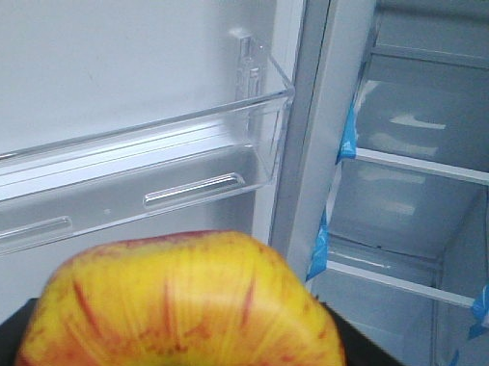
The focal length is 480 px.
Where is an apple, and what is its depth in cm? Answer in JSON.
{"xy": [183, 347], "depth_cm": 8.2}
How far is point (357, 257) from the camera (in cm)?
122.2
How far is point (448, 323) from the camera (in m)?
1.00
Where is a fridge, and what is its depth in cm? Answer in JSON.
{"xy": [46, 130], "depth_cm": 36.7}
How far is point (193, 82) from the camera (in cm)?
38.3
